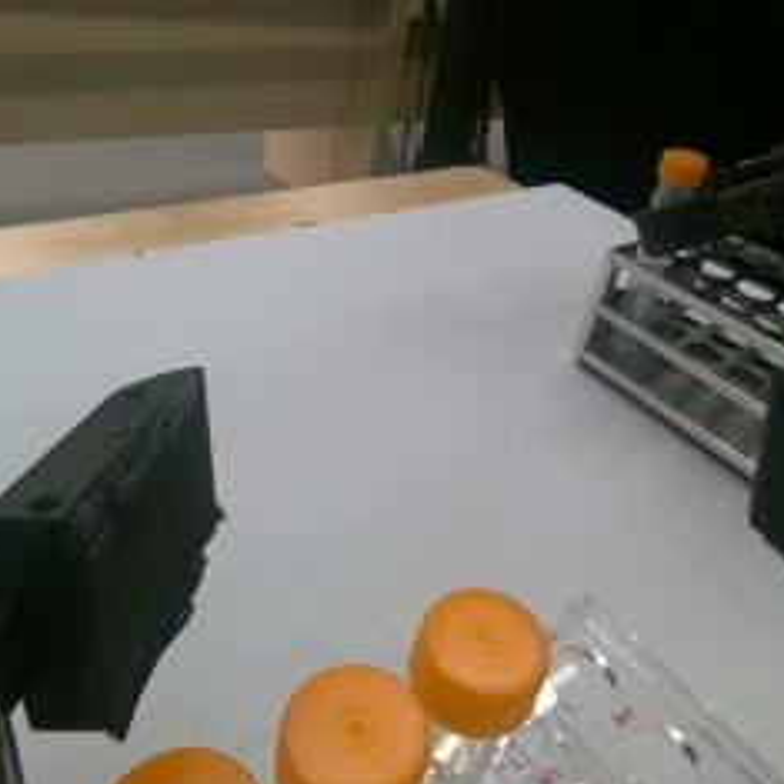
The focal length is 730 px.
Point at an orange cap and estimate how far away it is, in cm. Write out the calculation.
Position in the image: (482, 642)
Endpoints: (455, 733), (501, 594)
Span in pixels = √((501 - 455)² + (733 - 594)²) = 146 px
Actual span ≈ 2.2 cm
Distance from the camera = focal length × actual span / span in pixels = 730 × 2.2 / 146 = 11.0 cm
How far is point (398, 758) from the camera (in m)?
0.095
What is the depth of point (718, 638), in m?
0.274
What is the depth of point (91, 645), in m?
0.068
